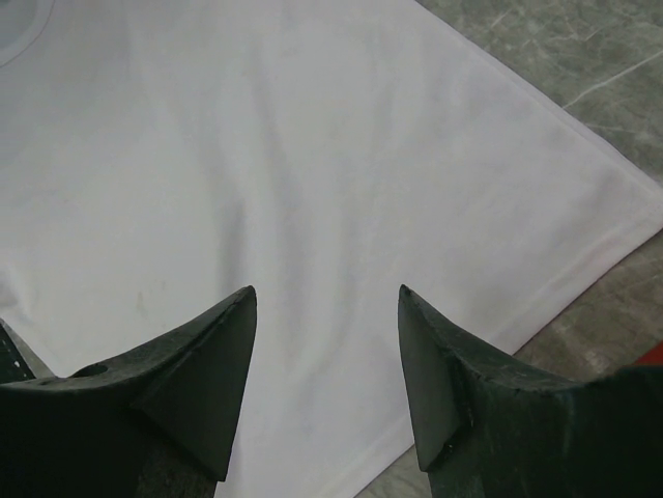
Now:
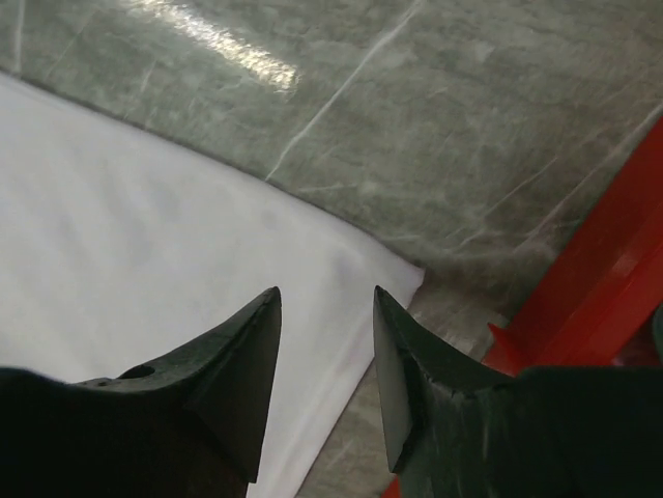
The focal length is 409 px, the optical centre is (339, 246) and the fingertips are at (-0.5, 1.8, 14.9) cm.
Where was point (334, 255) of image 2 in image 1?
[604, 174]
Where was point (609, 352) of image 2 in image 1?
out of view
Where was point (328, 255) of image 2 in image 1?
[599, 174]
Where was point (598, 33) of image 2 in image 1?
out of view
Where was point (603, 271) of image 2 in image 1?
out of view
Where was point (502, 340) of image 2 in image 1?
out of view
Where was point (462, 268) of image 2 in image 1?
out of view
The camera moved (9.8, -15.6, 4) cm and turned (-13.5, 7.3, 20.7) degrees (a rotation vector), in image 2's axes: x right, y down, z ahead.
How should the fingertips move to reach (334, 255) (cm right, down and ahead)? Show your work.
Same point in image 1: (604, 174)
Lens distortion: small
Corrected for the turn = (604, 174) rotated by (13.5, -7.3, -20.7) degrees = (498, -7)
Disparity in y = -7 - 255 = -262 px
Pixels from centre = -7 - 246 = -253 px
Depth = (focal length * move down - pixels from centre * move ahead) / disparity = (409 * (-15.6) - (-253) * 4) / (-262) = (-6380.4 - (-1012)) / (-262) = -5368.4 / (-262) = 20.5 cm
Right of the camera = (x - centre x) * depth / focal length = (334 - 339) * 20.5 / 409 = -0.3 cm
Down from the camera = (y - centre y) * depth / focal length = (255 - 246) * 20.5 / 409 = 0.5 cm
From the fingertips = (right, down, depth) - fingertips = (-0.3, 0.5, 20.5) - (-0.5, 1.8, 14.9) = (0.2, -1.3, 5.6) cm
Would closing now pinch that exact spot? no
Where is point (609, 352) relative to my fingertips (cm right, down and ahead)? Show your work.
Same point in image 1: out of view, so can't triangulate
Depth by eye ~ 13.4 cm
Right of the camera ~ 9.0 cm
Down from the camera ~ 3.5 cm
From the fingertips = (right, down, depth) - fingertips = (9.0, 3.5, 13.4) - (-0.5, 1.8, 14.9) = (9.5, 1.7, -1.5) cm
Would closing now pinch that exact spot? no
